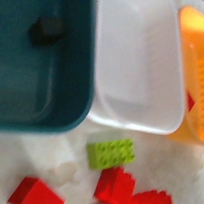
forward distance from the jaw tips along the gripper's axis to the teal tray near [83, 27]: 21.3 centimeters.
